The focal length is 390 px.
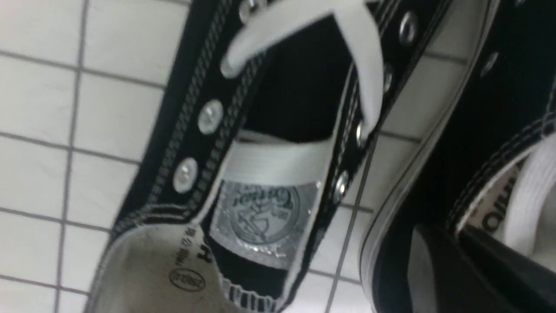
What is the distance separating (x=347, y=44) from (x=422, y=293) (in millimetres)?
68

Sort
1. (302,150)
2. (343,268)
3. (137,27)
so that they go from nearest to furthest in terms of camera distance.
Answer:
(302,150), (137,27), (343,268)

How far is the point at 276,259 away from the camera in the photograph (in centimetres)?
10.7

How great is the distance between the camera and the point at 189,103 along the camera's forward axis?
0.118 meters

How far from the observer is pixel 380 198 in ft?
0.638

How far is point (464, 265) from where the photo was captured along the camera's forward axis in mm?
91

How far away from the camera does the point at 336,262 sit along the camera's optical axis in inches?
8.01

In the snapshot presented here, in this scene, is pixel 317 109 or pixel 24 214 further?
pixel 24 214

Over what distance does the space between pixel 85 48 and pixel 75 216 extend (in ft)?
0.278

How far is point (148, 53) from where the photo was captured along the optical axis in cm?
18.4

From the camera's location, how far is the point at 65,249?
20.9 centimetres

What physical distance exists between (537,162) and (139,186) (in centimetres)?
16.6

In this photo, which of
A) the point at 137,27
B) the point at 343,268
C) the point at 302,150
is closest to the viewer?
the point at 302,150

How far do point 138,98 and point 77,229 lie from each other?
0.077 metres

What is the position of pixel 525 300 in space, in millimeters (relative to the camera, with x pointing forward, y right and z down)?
(79, 48, 27)

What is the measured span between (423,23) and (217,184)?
81 mm

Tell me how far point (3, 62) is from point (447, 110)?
0.211m

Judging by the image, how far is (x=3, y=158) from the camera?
0.652ft

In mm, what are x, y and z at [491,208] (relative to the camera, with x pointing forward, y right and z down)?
(185, 95, 21)

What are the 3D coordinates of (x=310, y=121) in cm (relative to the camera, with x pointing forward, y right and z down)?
(10.8, 0.7, -1.2)

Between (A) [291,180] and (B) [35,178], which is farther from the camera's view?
(B) [35,178]

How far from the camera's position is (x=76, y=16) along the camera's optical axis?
18.3cm
